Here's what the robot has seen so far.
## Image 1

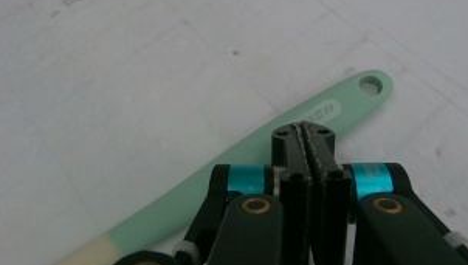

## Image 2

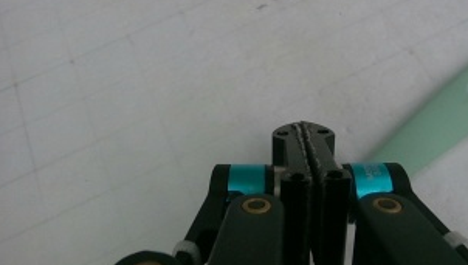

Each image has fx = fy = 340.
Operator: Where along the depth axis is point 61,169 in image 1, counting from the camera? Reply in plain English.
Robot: About 12.4 cm.
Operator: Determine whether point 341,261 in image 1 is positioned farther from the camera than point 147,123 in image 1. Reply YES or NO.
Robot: NO.
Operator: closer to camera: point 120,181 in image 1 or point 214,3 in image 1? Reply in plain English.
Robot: point 120,181 in image 1
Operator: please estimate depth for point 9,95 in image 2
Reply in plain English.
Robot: About 14.1 cm from the camera.
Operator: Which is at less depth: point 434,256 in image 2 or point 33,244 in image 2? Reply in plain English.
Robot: Point 434,256 in image 2 is closest.
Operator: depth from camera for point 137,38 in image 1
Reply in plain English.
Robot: Looks like 14.6 cm.
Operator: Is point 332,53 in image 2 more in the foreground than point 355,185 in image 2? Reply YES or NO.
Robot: NO.
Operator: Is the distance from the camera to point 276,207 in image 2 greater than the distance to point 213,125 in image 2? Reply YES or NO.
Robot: NO.
